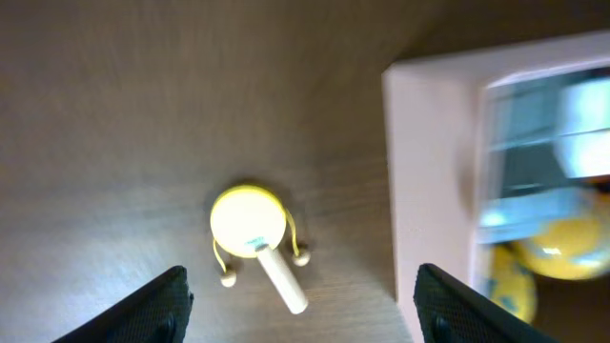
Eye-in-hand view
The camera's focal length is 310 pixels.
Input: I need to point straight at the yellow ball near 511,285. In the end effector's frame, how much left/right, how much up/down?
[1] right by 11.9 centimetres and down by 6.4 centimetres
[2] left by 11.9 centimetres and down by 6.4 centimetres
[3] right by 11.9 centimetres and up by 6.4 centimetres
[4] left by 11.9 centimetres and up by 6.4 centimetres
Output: [1] right by 11.9 centimetres and down by 6.4 centimetres
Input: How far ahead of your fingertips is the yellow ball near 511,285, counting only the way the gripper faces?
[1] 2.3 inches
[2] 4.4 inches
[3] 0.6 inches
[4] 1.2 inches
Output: [1] 2.3 inches
